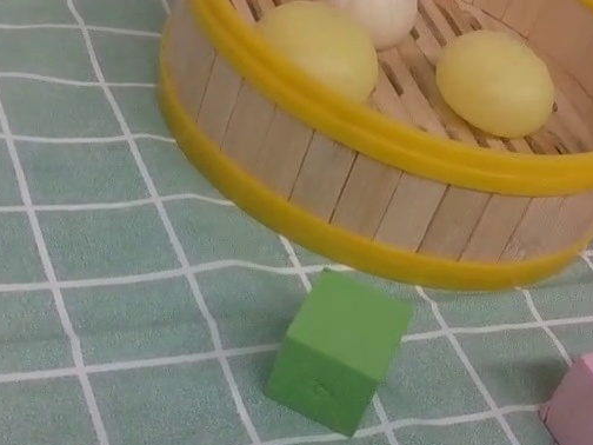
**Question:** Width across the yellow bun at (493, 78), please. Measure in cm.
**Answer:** roughly 5.5 cm

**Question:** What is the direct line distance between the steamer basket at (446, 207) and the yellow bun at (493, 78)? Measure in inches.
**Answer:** Roughly 3.6 in.

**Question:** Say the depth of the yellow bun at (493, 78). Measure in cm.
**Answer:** About 46.2 cm.

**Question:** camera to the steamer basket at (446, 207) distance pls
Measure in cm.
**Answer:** Estimated at 39.8 cm.

